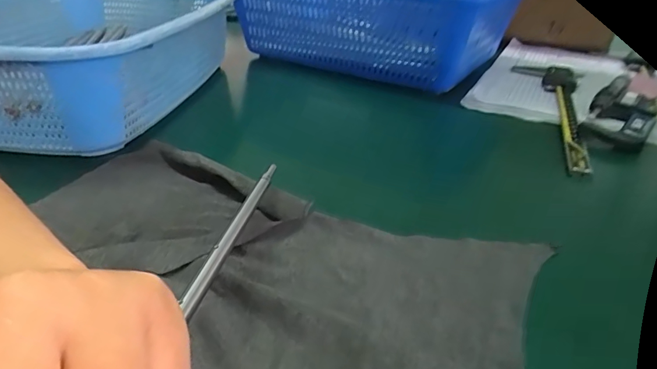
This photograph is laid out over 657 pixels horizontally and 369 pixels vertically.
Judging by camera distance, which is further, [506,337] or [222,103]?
[222,103]

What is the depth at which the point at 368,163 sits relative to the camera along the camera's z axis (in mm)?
605

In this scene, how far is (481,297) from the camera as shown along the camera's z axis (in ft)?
0.770

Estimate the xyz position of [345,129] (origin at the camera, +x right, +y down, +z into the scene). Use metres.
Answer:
(0.021, -0.069, 0.568)

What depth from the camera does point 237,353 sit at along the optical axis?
0.199m

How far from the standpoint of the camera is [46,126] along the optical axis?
1.080ft

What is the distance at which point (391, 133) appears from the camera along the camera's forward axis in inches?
21.47

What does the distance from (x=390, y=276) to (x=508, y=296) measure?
6.2 centimetres

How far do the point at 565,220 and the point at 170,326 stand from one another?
26.69 inches

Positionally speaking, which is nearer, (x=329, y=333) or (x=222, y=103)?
(x=329, y=333)

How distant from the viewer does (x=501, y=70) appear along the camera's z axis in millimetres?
576

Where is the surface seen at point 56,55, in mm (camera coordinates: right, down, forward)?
(-170, -81, 286)

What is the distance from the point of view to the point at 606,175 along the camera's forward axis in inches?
22.78

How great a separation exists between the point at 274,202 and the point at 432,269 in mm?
104

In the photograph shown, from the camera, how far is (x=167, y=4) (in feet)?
1.841

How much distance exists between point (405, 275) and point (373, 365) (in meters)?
0.067

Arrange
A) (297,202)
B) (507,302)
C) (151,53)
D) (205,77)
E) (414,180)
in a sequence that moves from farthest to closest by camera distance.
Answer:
(414,180) → (205,77) → (151,53) → (297,202) → (507,302)

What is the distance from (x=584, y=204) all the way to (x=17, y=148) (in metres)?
0.667

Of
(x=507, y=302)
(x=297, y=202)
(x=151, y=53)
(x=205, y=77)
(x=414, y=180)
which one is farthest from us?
(x=414, y=180)

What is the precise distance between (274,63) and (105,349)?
0.528 meters

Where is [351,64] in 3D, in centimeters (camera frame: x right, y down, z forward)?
(2.7, -14.3, 54.2)

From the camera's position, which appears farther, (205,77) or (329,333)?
(205,77)

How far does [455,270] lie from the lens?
0.250 meters
